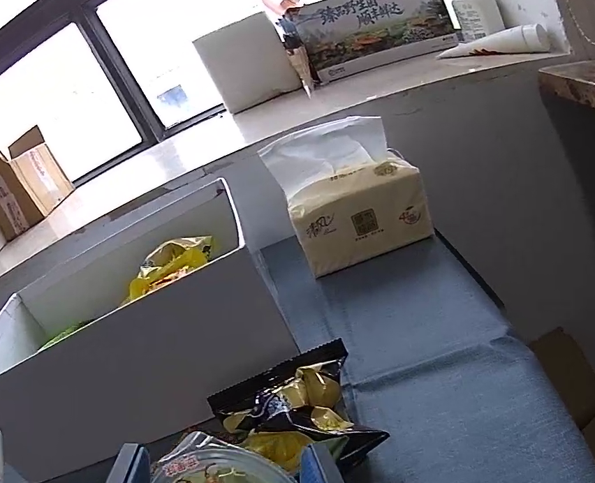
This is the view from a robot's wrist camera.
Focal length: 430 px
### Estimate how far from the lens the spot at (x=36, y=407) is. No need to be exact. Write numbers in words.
two hundred sixty-nine millimetres

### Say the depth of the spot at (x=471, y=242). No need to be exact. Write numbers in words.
five hundred eighty-four millimetres

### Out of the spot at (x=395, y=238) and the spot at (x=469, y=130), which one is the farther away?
the spot at (x=469, y=130)

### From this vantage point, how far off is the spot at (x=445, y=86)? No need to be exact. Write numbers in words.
five hundred millimetres

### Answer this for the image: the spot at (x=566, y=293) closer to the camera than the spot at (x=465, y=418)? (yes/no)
no

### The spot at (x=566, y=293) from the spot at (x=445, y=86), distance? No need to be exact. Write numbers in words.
four hundred five millimetres

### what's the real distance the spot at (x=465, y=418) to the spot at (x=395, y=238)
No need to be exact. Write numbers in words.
two hundred nineteen millimetres

